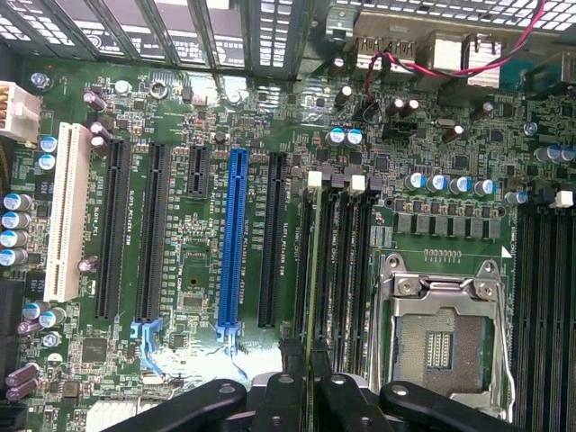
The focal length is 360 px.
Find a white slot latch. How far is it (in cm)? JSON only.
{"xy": [312, 179], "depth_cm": 17.6}
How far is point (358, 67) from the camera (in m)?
0.183
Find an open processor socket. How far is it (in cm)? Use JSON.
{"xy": [442, 337], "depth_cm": 19.4}
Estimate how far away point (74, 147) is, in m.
0.171
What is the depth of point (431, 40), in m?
0.175
